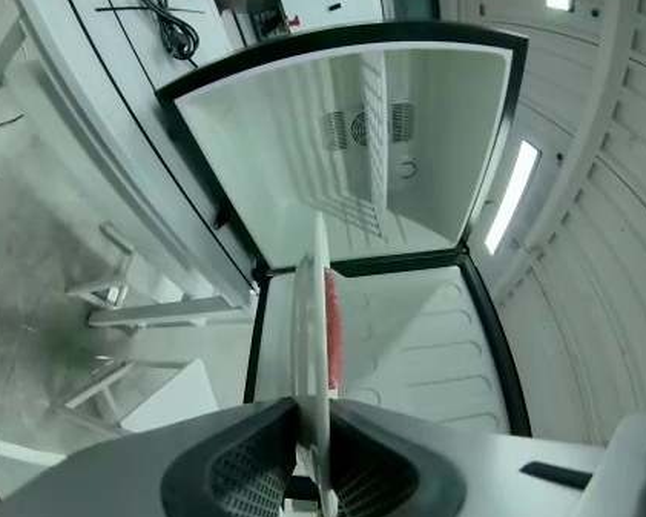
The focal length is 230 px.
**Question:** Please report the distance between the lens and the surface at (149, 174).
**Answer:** 10.3 inches.

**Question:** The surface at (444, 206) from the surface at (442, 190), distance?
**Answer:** 1.3 inches.

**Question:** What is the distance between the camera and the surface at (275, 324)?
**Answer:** 15.1 inches.

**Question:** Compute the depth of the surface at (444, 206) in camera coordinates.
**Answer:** 18.8 inches.

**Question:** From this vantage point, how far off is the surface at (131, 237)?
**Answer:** 16.7 inches.

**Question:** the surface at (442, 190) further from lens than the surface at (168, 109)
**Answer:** Yes.

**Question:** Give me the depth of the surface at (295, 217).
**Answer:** 23.6 inches.

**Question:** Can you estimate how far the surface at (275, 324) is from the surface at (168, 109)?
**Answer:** 14.2 inches.

